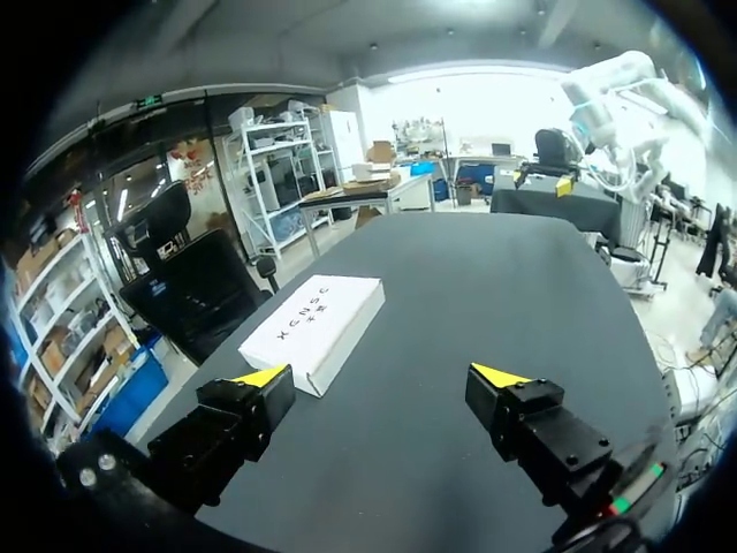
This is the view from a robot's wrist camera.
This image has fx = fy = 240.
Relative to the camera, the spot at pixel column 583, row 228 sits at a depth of 869 millimetres.
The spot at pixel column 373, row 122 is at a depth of 4020 millimetres.
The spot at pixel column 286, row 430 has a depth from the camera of 227 millimetres.
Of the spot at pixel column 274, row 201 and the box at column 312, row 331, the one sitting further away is the spot at pixel column 274, row 201.
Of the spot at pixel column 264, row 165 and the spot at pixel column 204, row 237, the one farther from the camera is the spot at pixel column 264, row 165.
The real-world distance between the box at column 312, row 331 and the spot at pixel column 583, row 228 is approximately 1288 millimetres.
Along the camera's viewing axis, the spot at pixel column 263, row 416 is 74 millimetres out.
